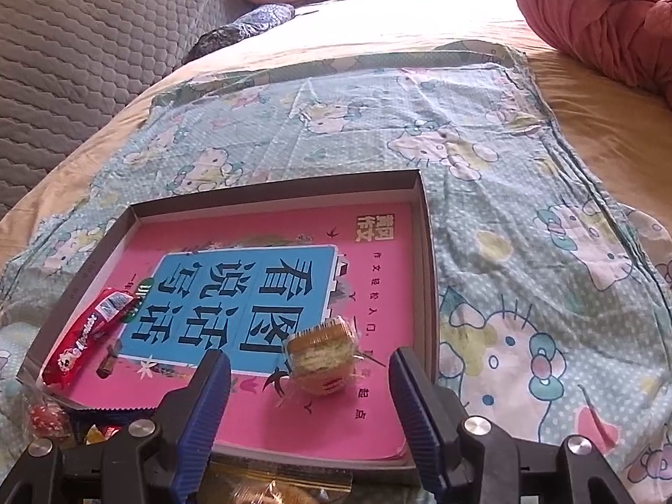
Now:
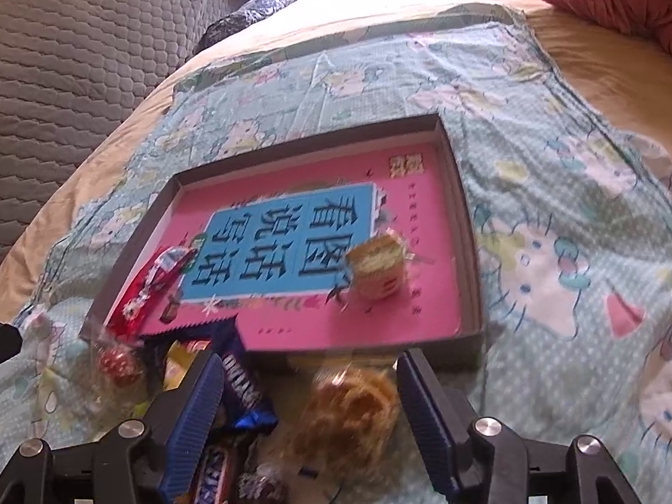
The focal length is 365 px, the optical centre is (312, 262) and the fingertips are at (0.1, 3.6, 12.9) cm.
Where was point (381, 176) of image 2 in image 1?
[345, 238]
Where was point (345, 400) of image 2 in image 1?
out of view
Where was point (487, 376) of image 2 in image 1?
[428, 502]
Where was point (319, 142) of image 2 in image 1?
[284, 190]
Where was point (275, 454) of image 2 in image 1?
out of view
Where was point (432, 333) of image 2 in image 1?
[371, 451]
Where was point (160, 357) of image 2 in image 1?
[81, 434]
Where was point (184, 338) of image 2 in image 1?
[104, 422]
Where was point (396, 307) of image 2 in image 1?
[339, 407]
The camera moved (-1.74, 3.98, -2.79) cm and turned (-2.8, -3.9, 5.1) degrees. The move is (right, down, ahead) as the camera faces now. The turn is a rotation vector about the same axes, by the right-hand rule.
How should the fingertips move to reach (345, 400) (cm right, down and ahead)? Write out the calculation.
Match in image 1: out of view, so can't triangulate
Depth: about 15.6 cm
Right of the camera: about 1.5 cm
Down from the camera: about 6.2 cm
Offset = (right, down, depth) - fingertips = (1.5, 6.2, 15.6) - (0.1, 3.6, 12.9) = (1.4, 2.6, 2.7) cm
Between the fingers? no
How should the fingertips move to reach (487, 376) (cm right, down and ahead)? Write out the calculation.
Match in image 1: (428, 502)
Lens distortion: too large to triangulate
Depth: about 16.2 cm
Right of the camera: about 8.8 cm
Down from the camera: about 5.7 cm
Offset = (right, down, depth) - fingertips = (8.8, 5.7, 16.2) - (0.1, 3.6, 12.9) = (8.7, 2.1, 3.3) cm
Between the fingers? no
